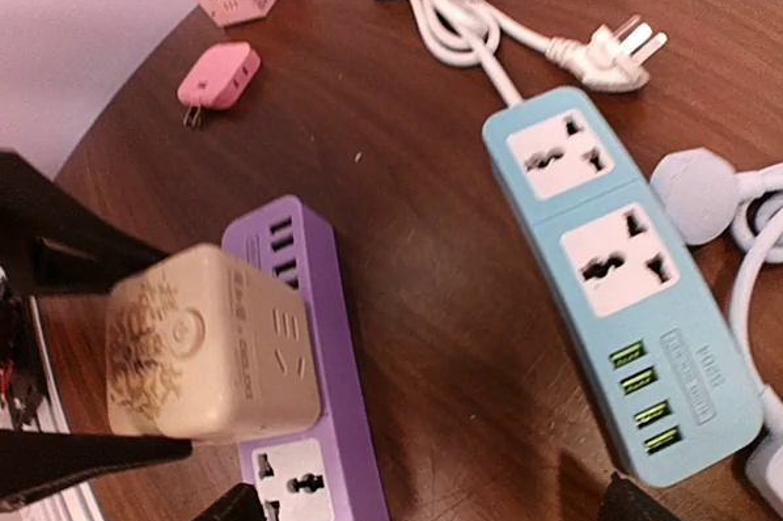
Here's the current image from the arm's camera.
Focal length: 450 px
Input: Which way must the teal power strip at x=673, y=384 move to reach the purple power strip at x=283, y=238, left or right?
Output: left
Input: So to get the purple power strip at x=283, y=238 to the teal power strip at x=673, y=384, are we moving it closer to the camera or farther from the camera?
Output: closer
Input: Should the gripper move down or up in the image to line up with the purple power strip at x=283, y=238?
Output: up
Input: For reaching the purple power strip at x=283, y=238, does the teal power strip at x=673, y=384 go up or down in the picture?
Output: up
